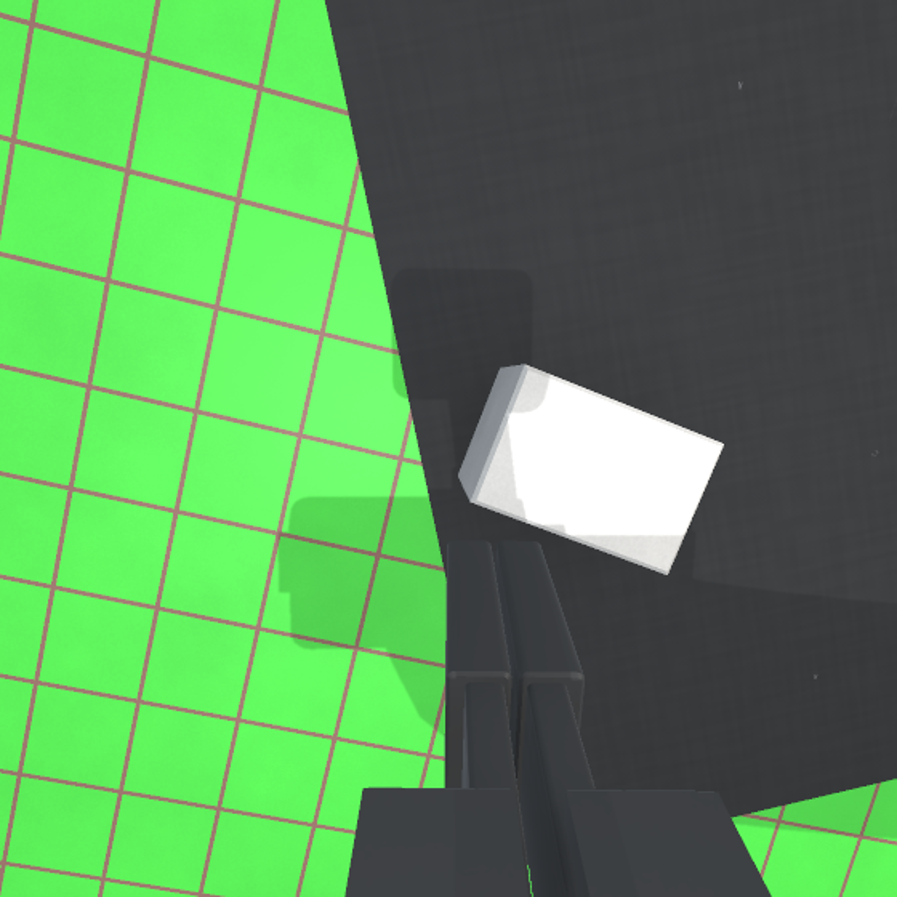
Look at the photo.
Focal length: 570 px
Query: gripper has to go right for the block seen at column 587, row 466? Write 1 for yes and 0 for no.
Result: 1
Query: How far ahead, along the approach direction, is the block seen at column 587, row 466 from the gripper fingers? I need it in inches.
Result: ~1.6 in.
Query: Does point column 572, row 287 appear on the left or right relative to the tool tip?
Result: Right.
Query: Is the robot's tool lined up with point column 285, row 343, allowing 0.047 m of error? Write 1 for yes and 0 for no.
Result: 0
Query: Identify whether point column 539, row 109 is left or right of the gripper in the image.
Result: Right.
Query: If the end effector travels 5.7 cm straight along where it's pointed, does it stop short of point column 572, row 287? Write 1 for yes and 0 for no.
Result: 1
